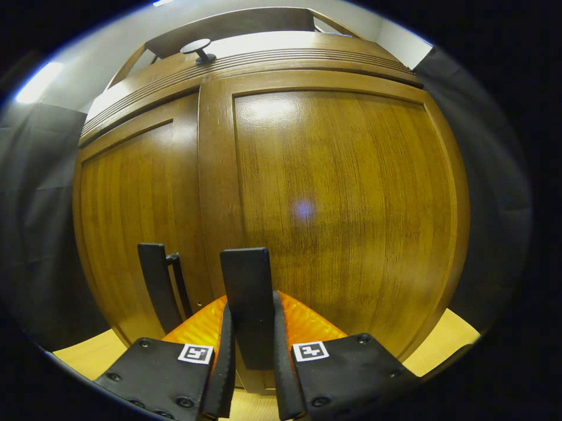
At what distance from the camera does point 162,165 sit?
0.128 m

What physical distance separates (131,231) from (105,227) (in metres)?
0.052

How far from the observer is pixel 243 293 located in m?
0.098

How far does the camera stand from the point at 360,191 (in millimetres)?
122

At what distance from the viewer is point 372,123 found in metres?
0.120

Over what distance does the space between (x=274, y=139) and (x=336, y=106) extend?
0.199 feet

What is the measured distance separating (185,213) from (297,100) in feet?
0.432

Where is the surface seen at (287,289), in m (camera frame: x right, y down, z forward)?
(0.006, 0.065, 0.127)

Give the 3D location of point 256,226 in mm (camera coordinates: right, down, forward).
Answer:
(-16, 12, 125)

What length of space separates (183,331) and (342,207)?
5.12 inches

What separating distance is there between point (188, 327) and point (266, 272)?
0.194ft

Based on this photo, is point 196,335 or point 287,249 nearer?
point 196,335

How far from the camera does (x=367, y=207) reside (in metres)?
0.122

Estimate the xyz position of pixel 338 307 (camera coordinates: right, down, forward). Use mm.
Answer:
(49, 86, 126)

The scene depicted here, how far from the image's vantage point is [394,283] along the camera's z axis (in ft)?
0.407

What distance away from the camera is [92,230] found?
0.136 metres

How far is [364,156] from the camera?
12.1cm

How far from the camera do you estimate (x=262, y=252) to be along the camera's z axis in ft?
0.329

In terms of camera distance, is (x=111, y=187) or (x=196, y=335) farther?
(x=111, y=187)

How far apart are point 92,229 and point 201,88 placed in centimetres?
22.0
